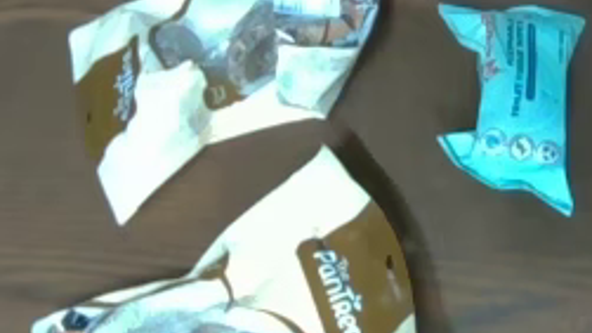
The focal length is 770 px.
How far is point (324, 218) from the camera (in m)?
0.429
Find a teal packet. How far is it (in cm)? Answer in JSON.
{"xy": [512, 152], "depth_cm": 40.4}
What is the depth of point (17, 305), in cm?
48.7
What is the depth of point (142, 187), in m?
0.475
